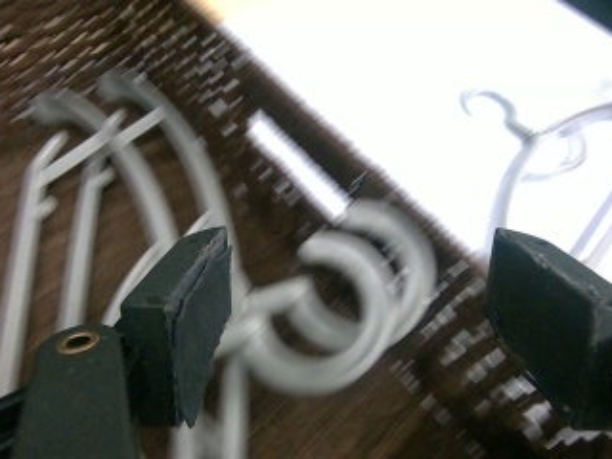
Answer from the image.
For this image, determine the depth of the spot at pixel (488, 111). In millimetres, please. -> about 421 millimetres
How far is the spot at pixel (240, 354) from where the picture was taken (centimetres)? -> about 21.0 centimetres
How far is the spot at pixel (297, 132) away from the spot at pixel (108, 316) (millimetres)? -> about 149 millimetres
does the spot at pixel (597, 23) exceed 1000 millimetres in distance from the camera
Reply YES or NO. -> NO
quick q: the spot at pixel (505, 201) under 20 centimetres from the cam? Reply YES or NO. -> NO
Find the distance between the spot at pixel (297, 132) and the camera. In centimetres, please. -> about 20.6 centimetres
